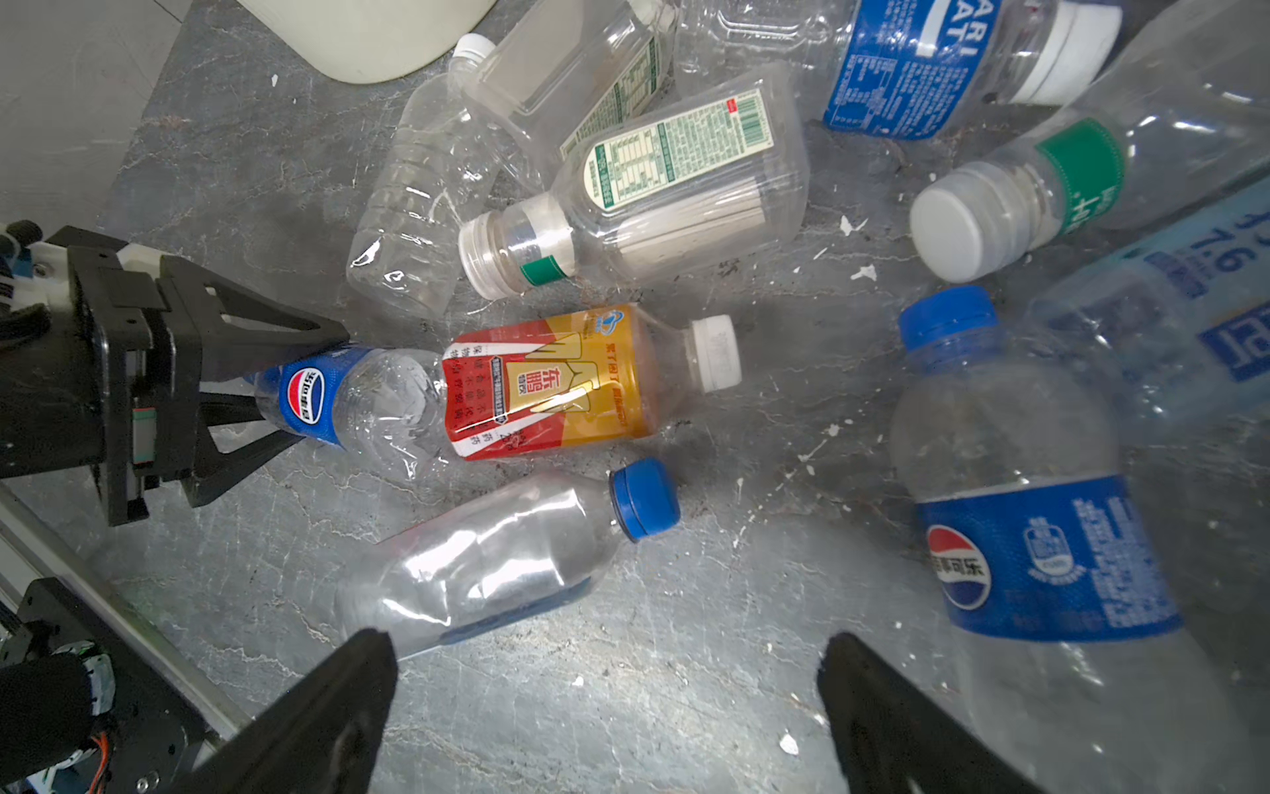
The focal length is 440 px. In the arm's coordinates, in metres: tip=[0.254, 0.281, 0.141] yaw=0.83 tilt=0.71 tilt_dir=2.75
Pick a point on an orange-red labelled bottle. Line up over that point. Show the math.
Orange-red labelled bottle: pixel (551, 382)
Going straight down, the gripper lands at: (678, 559)
Error right in the picture ≈ -0.043 m
Error up in the picture ≈ 0.073 m
Picture right, in the arm's axes = (cos(yaw), sin(yaw)) = (cos(0.83), sin(0.83)) = (0.675, 0.738)
Picture up, in the arm's axes = (-sin(yaw), cos(yaw)) = (-0.738, 0.675)
Move = error right × picture right + error up × picture up = -0.043 × (0.675, 0.738) + 0.073 × (-0.738, 0.675) = (-0.083, 0.018) m
Target = tip + move = (0.254, 0.281) + (-0.083, 0.018) = (0.171, 0.299) m
Distance to move = √((-0.083)² + 0.018²) = 0.085 m
Lined up to begin with (within 0.02 m)? 0.085 ≥ 0.02, so no
